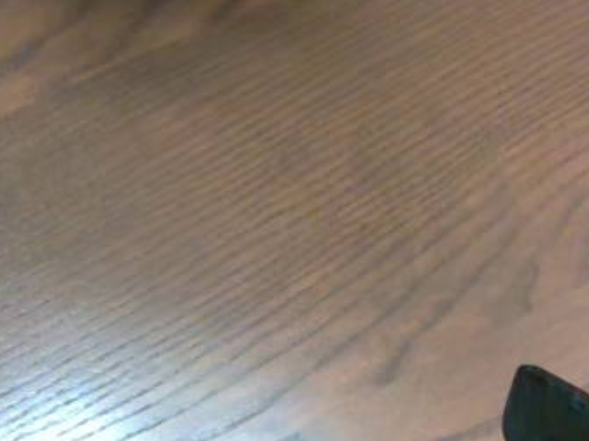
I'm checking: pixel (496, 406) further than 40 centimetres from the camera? no
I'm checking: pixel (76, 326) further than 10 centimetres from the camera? yes
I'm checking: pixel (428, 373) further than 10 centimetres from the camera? yes
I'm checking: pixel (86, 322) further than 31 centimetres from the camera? no
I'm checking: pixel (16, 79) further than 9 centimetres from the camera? yes
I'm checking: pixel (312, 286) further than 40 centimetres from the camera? no
